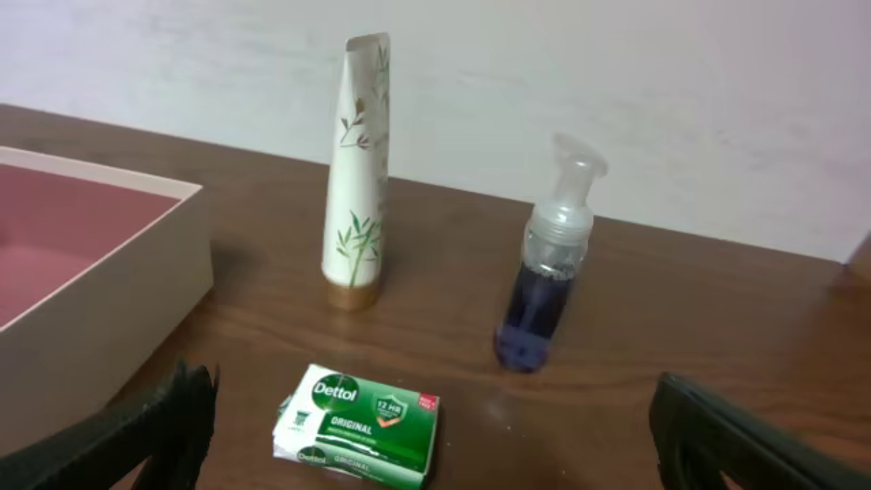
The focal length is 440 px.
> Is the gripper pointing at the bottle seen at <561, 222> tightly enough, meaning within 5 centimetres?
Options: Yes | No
No
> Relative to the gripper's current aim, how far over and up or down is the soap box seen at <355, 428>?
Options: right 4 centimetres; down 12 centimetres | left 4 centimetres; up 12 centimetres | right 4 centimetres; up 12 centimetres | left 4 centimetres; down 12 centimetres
left 4 centimetres; down 12 centimetres
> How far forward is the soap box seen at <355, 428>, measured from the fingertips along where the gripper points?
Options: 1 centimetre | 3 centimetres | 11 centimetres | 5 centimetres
11 centimetres
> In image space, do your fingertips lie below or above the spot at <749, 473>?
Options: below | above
above
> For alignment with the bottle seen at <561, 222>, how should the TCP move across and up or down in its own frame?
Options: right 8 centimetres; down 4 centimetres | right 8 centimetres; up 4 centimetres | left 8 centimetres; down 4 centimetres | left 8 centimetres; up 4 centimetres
right 8 centimetres; down 4 centimetres
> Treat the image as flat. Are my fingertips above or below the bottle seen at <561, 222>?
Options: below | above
below
